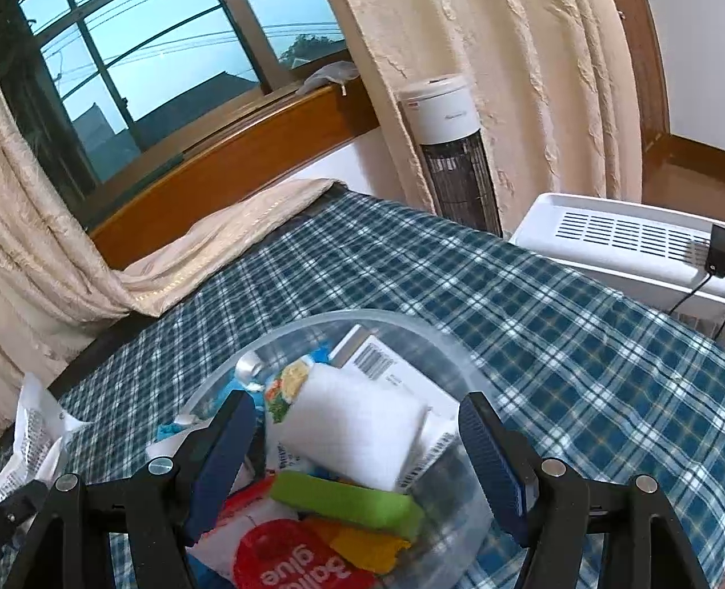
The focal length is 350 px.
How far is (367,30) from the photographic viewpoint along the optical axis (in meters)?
0.427

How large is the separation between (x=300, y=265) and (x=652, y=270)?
463 millimetres

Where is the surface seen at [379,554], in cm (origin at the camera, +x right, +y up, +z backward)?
(0.8, -11.5, -12.5)

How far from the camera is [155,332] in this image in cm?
44.4

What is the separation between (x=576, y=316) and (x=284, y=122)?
543mm

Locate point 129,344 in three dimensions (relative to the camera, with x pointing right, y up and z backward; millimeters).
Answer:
(-359, -75, -454)

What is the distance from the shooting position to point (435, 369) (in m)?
0.192

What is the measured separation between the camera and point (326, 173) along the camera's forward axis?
0.630 metres

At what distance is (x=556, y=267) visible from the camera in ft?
0.811

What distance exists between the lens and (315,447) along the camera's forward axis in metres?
0.144

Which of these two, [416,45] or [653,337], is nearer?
[653,337]

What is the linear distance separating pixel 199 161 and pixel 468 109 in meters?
0.450

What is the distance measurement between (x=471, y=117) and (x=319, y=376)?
0.522 metres

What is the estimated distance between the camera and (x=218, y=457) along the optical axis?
0.263 ft

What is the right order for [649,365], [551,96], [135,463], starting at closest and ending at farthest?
[649,365], [135,463], [551,96]

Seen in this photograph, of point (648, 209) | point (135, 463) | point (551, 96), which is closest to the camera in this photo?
point (135, 463)

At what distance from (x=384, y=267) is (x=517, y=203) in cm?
64.1

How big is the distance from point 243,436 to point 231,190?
53.8 centimetres

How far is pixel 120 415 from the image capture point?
12.72 inches

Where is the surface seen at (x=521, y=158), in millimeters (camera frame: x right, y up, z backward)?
(388, 331, -748)

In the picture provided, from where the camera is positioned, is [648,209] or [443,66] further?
[443,66]

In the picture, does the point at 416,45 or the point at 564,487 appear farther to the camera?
the point at 416,45

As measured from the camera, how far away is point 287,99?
0.589 meters
